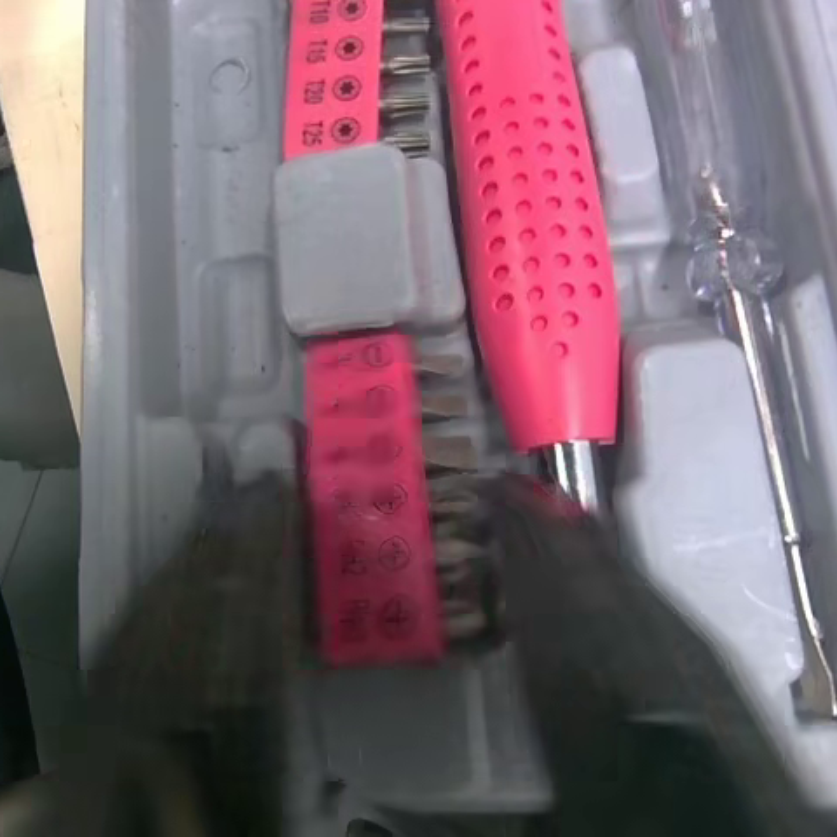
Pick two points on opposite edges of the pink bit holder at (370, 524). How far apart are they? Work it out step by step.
Actual size ≈ 4.7 cm
Endpoints: (354, 337), (383, 662)
Apparent size = √((383 − 354)² + (662 − 337)²) = 326 px
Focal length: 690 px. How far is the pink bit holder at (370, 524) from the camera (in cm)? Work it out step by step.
Depth = focal length × actual size / apparent size = 690 × 4.7 / 326 = 9.9 cm
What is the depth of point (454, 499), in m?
0.092
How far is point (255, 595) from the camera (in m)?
0.070
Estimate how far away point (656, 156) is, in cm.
11.0
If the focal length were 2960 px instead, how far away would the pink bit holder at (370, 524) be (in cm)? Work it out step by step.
Depth = focal length × actual size / apparent size = 2960 × 4.7 / 326 = 42.7 cm
